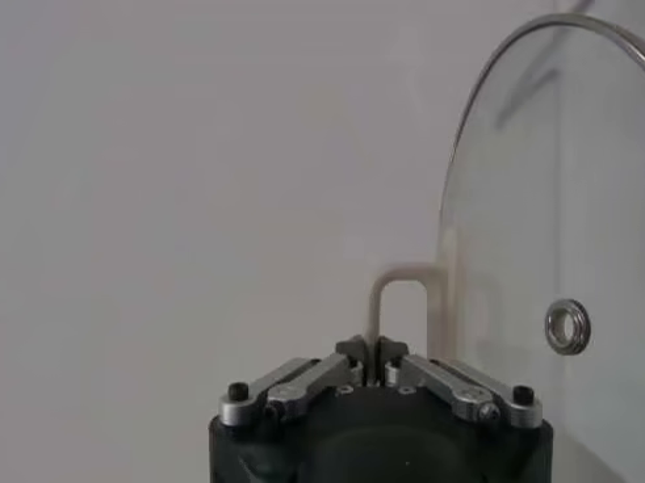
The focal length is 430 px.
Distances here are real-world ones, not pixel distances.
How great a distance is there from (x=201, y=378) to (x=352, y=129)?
1.251ft

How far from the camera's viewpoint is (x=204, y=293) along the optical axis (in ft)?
1.874

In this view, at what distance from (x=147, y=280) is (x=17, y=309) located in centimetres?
17.4

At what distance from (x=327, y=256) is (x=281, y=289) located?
0.241 ft

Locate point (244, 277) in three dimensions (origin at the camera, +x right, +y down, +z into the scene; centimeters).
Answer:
(-10.0, 4.7, 56.9)

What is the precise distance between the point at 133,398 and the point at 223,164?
0.327 meters

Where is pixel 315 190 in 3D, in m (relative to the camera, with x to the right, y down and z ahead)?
(-0.008, -0.066, 0.568)

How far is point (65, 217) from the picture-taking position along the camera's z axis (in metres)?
0.582

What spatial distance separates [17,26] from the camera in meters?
0.589

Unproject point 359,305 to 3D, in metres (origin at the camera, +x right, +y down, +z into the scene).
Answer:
(0.048, 0.083, 0.562)

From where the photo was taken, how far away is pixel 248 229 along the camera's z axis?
0.570m

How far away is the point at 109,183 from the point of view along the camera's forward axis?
58.0 centimetres

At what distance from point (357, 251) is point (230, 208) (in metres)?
0.176

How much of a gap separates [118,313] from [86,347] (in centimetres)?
6.2

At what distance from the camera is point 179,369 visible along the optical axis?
22.50 inches

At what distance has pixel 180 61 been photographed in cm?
57.6

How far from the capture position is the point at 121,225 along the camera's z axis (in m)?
0.577

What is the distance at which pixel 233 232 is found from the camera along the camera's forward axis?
57.1 cm
